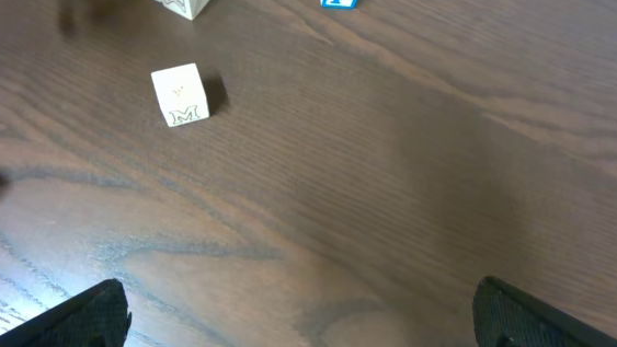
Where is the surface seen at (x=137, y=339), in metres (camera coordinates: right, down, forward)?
(-0.105, 0.103, 0.213)

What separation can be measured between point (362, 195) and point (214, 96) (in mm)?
135

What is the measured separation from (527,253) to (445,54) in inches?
7.09

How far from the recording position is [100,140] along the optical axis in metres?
0.244

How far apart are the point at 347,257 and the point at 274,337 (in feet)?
0.237

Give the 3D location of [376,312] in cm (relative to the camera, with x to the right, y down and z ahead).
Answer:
(4.6, 9.5, 24.4)

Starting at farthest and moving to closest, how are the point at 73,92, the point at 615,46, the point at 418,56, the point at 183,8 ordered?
the point at 615,46
the point at 418,56
the point at 183,8
the point at 73,92

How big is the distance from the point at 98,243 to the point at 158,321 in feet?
0.210

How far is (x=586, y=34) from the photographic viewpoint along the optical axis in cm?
36.2

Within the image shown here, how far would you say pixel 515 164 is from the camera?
0.300 metres

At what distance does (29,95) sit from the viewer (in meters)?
0.243

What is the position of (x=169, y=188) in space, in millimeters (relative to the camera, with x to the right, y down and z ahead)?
(-97, 11, 243)

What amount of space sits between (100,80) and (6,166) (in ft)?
0.280

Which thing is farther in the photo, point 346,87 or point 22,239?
point 346,87

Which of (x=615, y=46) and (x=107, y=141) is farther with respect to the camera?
(x=615, y=46)

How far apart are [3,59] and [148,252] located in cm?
17.9

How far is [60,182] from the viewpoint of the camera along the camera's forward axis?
0.231 metres

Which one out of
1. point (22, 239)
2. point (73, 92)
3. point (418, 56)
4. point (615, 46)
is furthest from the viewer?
point (615, 46)

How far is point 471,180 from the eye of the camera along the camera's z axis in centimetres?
28.8

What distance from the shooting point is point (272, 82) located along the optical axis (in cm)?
28.2

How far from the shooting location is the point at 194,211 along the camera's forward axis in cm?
24.1

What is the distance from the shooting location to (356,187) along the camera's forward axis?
268 millimetres
